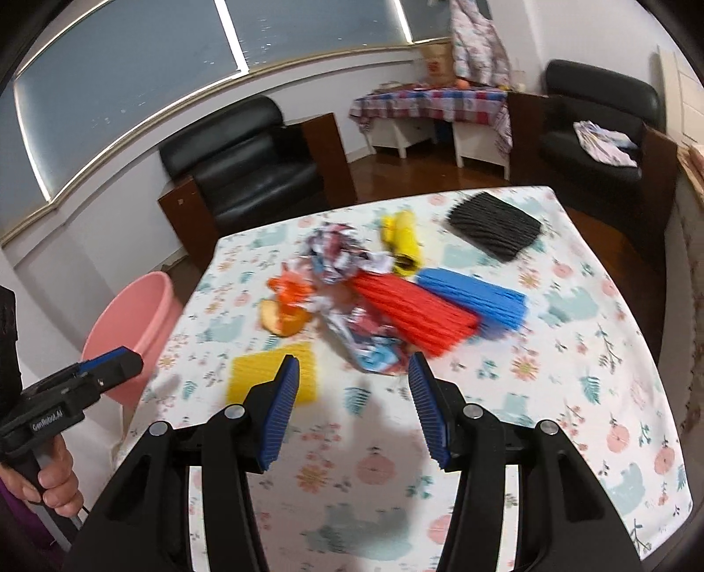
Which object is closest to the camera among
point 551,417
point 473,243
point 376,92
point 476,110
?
point 551,417

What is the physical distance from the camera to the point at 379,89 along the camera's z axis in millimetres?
1817

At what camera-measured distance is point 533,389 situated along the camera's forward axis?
14.9 centimetres

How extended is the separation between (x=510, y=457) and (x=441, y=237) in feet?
0.853

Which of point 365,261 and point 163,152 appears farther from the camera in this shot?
point 163,152

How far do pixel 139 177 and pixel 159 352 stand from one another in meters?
1.709

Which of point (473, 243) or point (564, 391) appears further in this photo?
point (473, 243)

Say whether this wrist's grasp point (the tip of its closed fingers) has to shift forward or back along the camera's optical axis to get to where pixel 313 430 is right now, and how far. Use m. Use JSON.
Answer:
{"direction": "forward", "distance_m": 0.045}

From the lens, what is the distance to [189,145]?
1.218 m

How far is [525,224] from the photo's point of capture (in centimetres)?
24.7

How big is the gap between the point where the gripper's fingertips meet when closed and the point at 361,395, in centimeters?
7.0

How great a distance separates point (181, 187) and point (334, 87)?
4.932ft

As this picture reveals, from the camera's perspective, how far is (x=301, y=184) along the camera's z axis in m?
1.196

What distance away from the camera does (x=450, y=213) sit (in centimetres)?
29.0

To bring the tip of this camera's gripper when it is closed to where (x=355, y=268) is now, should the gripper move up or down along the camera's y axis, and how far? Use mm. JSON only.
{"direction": "up", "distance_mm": 52}

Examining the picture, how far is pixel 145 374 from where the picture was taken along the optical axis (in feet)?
0.813

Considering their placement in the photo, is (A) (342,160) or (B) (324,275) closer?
(B) (324,275)

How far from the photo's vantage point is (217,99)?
4.132ft

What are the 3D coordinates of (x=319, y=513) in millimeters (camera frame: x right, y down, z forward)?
(-21, 140, 127)

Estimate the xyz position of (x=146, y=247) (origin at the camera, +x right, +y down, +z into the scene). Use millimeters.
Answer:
(-1463, -301, 1489)

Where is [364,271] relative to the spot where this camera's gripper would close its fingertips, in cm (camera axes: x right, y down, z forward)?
(0.7, -5.0, 6.5)

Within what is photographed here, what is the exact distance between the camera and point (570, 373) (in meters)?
0.144

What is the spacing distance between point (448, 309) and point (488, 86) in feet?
6.451

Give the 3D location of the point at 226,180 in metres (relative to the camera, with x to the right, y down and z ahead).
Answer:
(-0.725, -0.625, 1.337)

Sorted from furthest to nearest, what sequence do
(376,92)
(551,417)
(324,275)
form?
(376,92) → (324,275) → (551,417)

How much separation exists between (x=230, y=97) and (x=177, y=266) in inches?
47.99

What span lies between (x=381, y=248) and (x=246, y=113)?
1.618 metres
